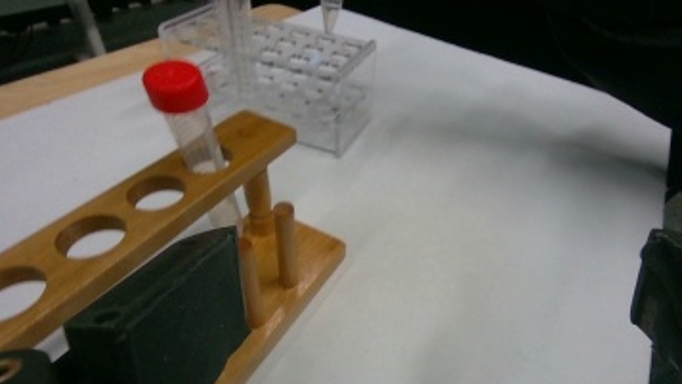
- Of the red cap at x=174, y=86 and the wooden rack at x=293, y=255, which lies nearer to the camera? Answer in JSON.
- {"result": "red cap"}
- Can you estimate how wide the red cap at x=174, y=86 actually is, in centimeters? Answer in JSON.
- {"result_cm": 1.9}
